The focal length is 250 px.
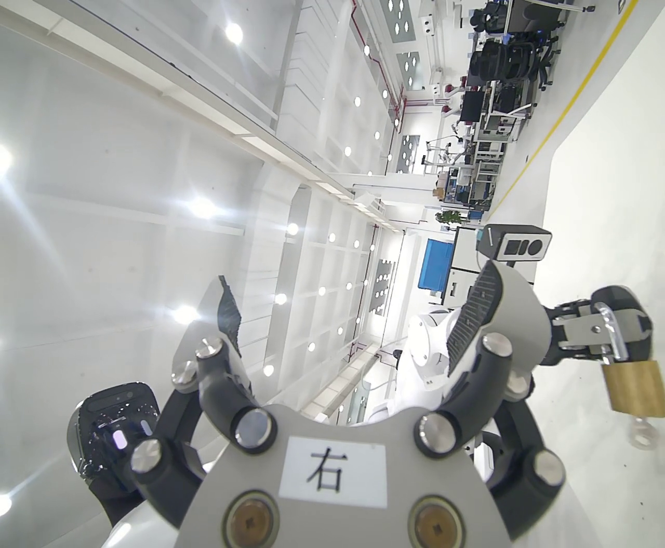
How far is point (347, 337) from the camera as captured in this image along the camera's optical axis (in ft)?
21.538

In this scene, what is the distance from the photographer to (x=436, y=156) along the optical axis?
565.0 cm

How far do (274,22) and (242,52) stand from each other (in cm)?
93.0

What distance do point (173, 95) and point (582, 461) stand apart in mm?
4008

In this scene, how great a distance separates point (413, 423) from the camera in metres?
0.061

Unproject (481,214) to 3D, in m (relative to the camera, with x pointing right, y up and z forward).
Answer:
(2.982, 0.977, 5.182)

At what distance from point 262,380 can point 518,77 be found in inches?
235.67

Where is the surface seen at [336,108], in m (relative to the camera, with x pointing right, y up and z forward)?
(-0.049, 3.084, 4.959)

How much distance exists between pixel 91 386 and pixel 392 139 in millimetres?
7508

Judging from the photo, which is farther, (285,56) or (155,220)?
(285,56)

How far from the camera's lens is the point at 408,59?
567.6 centimetres

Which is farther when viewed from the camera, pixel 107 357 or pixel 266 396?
pixel 266 396

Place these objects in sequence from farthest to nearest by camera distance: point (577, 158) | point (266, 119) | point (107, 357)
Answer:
point (266, 119), point (107, 357), point (577, 158)

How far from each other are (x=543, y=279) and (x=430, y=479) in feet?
2.122

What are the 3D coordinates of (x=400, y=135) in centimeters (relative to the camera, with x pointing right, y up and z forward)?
(155.8, 318.8, 628.3)

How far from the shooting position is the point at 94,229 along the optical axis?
2596 millimetres

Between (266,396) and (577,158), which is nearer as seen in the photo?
(577,158)

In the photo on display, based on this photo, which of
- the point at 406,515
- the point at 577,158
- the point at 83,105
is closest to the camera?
the point at 406,515

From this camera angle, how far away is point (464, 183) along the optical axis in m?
5.037

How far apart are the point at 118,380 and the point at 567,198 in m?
4.503

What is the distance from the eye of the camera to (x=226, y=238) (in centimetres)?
391.3

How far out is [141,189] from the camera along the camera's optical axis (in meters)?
2.907

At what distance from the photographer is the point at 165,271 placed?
328.3 cm
